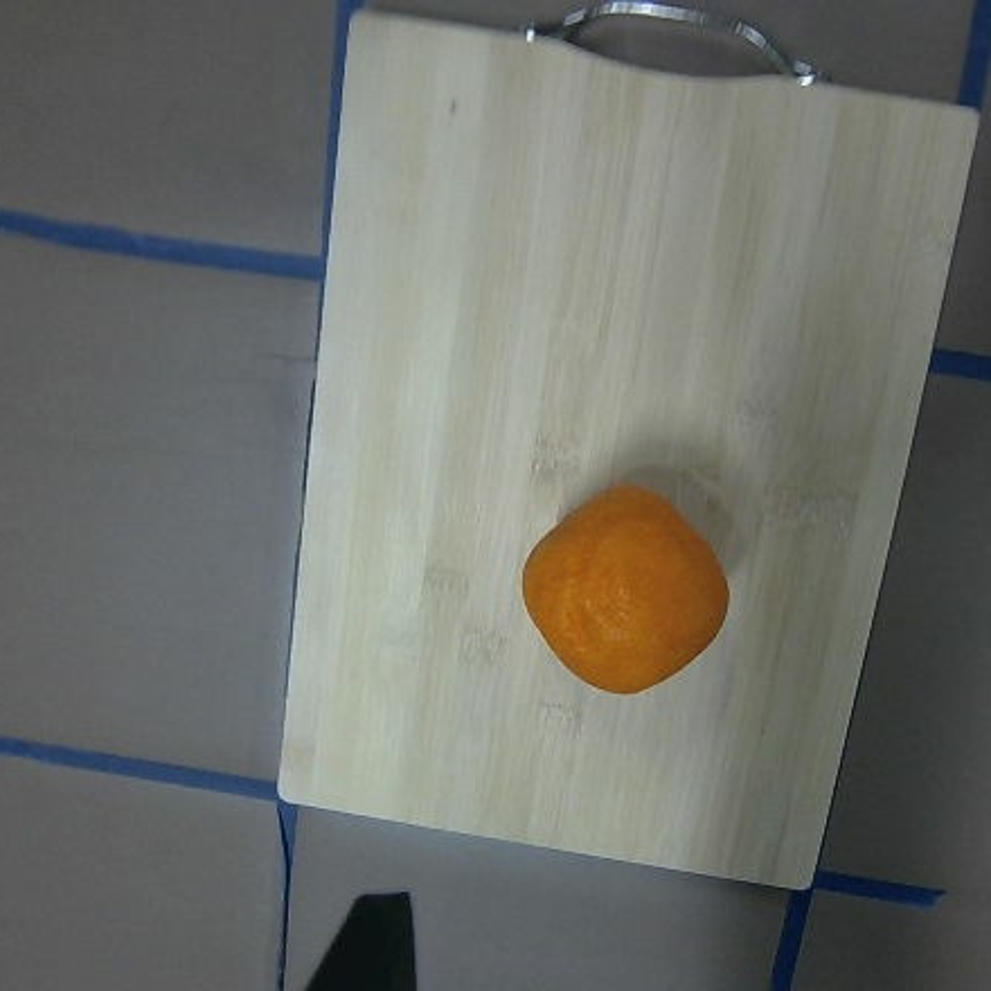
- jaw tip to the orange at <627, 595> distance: 0.21m.
